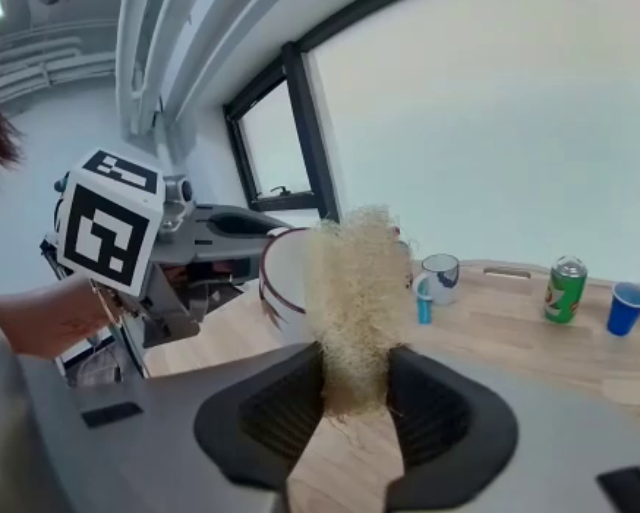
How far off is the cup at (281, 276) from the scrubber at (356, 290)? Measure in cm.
It's about 5.5 cm.
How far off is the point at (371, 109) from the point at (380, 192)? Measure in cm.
It's about 40.6 cm.
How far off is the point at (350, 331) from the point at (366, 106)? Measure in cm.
It's about 107.9 cm.
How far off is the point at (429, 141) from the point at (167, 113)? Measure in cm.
It's about 236.4 cm.
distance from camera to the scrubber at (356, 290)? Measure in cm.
Somewhere near 10.5 cm.
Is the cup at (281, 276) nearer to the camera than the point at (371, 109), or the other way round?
Closer: the cup at (281, 276)
